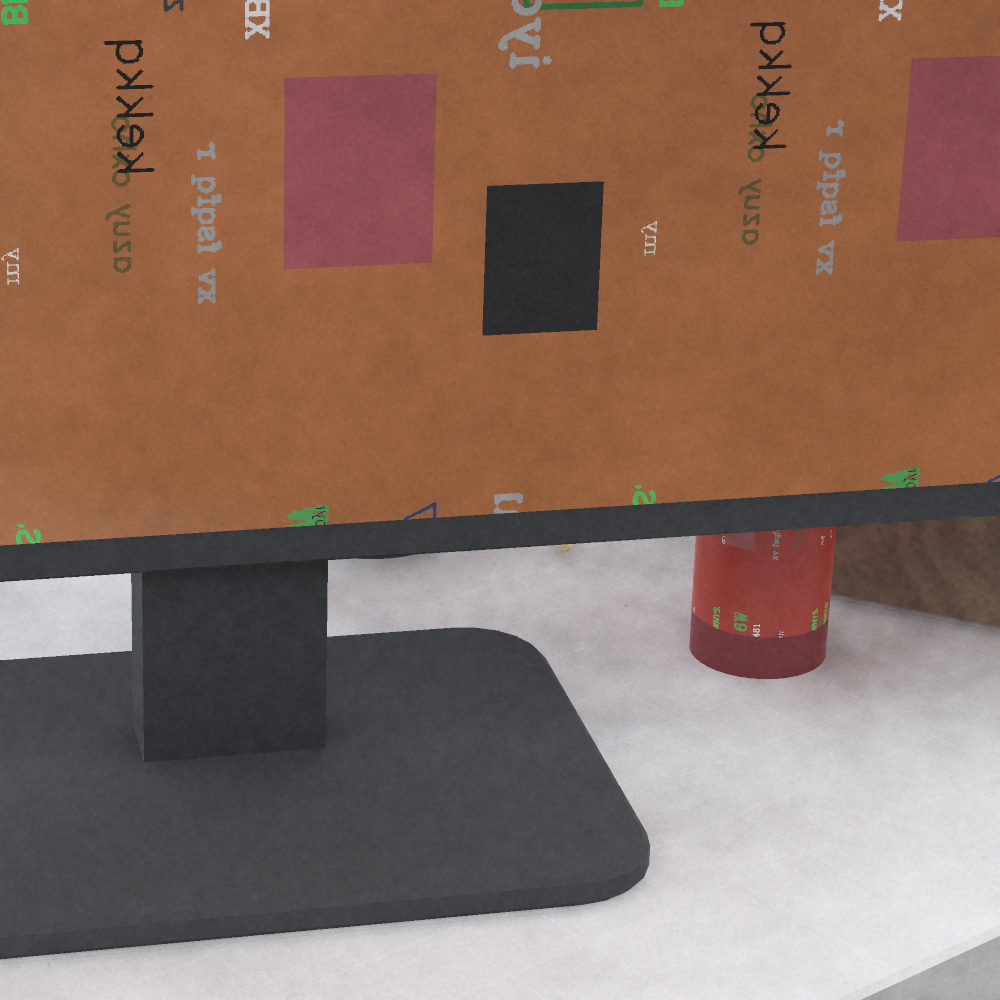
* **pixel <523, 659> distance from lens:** 102 cm
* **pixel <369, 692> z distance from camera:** 100 cm
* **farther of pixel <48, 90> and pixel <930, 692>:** pixel <930, 692>
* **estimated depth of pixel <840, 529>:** 109 cm
